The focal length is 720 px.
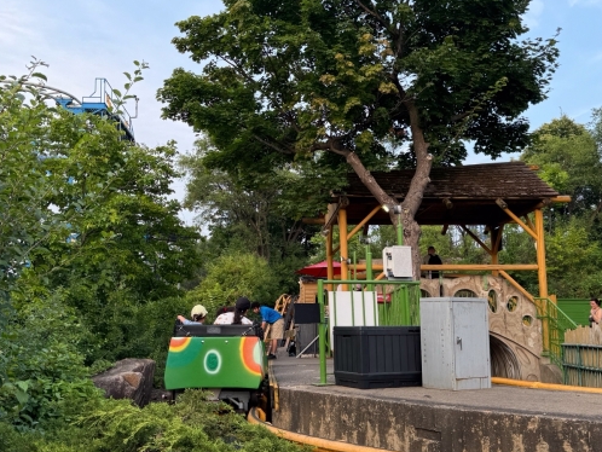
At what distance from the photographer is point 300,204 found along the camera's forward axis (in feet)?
53.5

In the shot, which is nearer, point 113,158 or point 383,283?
point 383,283

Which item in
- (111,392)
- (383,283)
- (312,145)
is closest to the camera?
(383,283)

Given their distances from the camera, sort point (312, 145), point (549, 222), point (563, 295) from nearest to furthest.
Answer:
point (312, 145) → point (563, 295) → point (549, 222)

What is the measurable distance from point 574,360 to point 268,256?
3313 cm

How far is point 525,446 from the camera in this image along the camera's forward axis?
5.31 meters

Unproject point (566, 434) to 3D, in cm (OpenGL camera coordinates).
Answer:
(187, -147, -515)

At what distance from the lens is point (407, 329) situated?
844cm

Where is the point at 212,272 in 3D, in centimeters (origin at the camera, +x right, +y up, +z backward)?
(-424, -222, -3417)

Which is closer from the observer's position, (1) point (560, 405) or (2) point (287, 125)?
(1) point (560, 405)

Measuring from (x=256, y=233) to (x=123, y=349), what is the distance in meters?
29.6

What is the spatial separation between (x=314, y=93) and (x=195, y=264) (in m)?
6.84

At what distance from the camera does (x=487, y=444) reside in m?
5.50

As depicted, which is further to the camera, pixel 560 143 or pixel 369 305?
pixel 560 143

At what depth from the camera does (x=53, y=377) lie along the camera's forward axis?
32.1 ft

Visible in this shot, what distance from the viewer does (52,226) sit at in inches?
179

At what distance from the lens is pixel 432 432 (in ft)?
19.3

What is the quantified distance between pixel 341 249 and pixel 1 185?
1209 centimetres

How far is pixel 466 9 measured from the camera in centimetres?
1789

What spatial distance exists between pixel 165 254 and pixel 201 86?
4886 millimetres

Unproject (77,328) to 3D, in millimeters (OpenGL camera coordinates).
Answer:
(-4294, -1966, -13709)

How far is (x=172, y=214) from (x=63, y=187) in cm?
1407

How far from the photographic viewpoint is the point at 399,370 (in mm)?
8094
